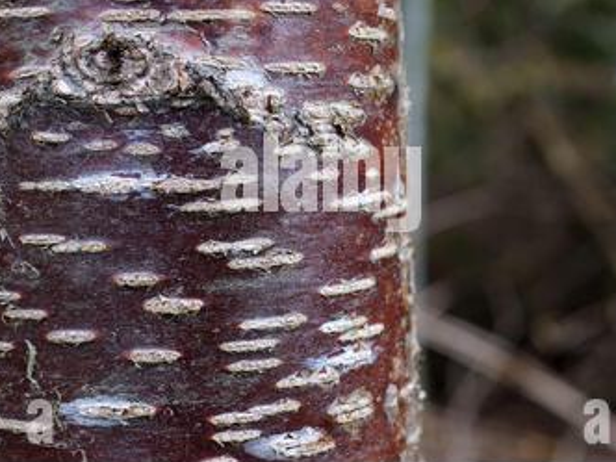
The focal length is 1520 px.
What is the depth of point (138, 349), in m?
0.362
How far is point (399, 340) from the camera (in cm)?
40.6
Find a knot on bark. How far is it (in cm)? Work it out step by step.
Position in the image: (115, 69)
Endpoints: (52, 65), (188, 77)
Size in the image = √((188 - 52)² + (77 - 65)²) = 137 px
Actual size ≈ 3.2 cm
Depth = focal length · actual size / size in the image = 1520 · 3.2 / 137 = 35.5 cm
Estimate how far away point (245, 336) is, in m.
0.367
